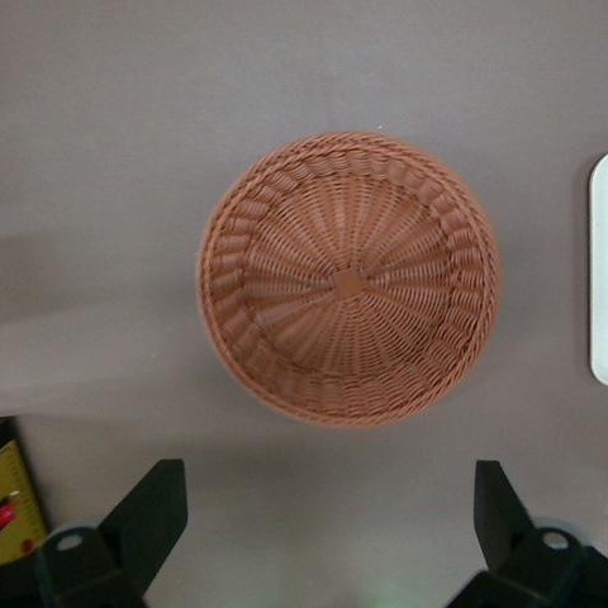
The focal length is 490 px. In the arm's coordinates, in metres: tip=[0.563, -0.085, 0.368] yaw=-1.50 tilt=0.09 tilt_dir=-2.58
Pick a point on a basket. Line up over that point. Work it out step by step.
Basket: pixel (348, 262)
Spot straight below the gripper: (342, 277)
Error right in the picture ≈ 0.007 m
Error up in the picture ≈ 0.015 m
Picture right, in the arm's axes = (cos(yaw), sin(yaw)) = (cos(-1.50), sin(-1.50)) = (0.071, -0.997)
Picture up, in the arm's axes = (-sin(yaw), cos(yaw)) = (0.997, 0.071)
Move = error right · picture right + error up · picture up = 0.007 · (0.071, -0.997) + 0.015 · (0.997, 0.071) = (0.015, -0.006) m
New position = tip + move = (0.563, -0.085) + (0.015, -0.006) = (0.578, -0.091) m
Length of the move = √(0.015² + (-0.006)²) = 0.016 m
Lined up before moving (within 0.02 m)? 0.016 < 0.02, so yes
